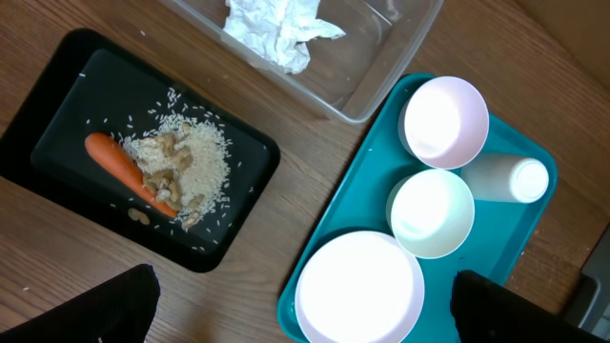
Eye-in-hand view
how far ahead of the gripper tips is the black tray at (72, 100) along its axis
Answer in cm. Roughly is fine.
30
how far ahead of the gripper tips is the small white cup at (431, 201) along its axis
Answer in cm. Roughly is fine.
31
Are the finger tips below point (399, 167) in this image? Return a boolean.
true
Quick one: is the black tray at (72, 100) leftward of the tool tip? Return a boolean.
true
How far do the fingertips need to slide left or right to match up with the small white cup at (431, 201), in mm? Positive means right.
176
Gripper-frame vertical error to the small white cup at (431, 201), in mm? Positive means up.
-157
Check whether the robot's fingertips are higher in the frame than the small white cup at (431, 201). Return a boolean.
false
